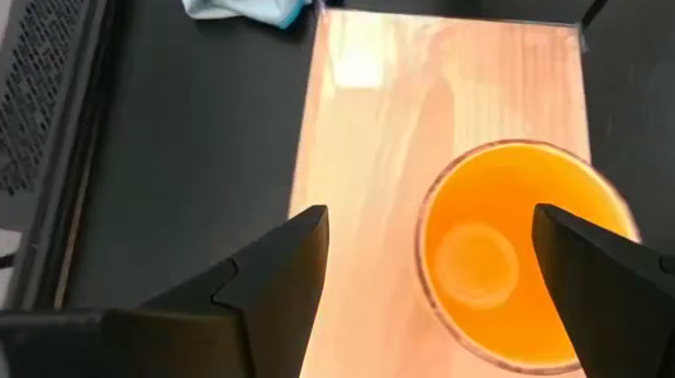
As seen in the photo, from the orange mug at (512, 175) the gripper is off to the left.
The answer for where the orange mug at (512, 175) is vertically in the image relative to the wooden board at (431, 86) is down.
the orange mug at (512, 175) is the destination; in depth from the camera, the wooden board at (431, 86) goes closer
